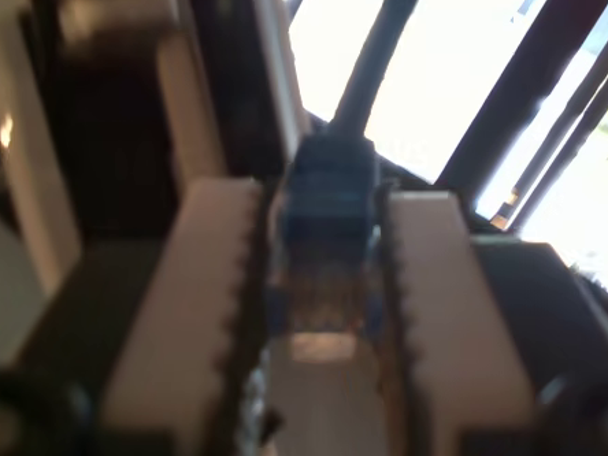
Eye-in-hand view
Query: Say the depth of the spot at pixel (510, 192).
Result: About 2.68 metres.
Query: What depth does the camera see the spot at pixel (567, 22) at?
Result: About 2.52 metres.
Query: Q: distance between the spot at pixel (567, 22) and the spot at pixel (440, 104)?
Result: About 0.48 metres.
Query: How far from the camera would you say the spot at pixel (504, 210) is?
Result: About 2.69 metres.
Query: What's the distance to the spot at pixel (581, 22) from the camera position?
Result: About 2.53 metres.
